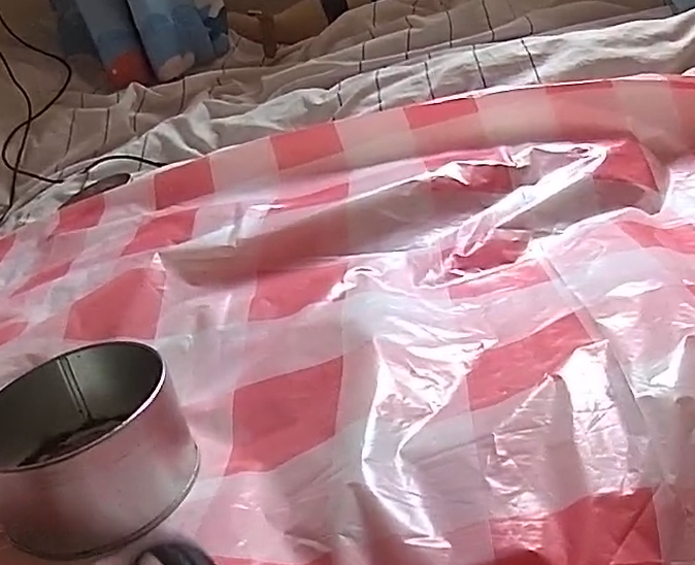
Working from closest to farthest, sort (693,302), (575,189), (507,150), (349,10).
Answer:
1. (693,302)
2. (575,189)
3. (507,150)
4. (349,10)

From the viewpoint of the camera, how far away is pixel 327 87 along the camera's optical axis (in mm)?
743

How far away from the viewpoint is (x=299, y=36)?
2.930 ft

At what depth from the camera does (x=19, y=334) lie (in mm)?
390

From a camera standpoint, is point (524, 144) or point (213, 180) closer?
point (524, 144)

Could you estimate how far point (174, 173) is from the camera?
0.55m

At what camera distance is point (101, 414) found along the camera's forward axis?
296 millimetres

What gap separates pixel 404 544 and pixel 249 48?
827 millimetres

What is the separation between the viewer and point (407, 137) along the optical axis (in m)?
0.49

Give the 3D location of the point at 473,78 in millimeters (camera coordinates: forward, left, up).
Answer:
(614, -132, 209)

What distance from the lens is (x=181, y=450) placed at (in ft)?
0.85

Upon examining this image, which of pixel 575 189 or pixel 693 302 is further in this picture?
pixel 575 189

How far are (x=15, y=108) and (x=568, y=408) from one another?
0.82 m

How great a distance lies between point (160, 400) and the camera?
0.24 metres

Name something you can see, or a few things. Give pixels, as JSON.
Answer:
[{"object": "charger cable", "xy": [26, 80]}]

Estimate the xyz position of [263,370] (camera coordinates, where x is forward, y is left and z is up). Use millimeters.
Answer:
(309, 41, -43)

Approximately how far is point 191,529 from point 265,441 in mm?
55

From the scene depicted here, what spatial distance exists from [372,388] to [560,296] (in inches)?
4.41
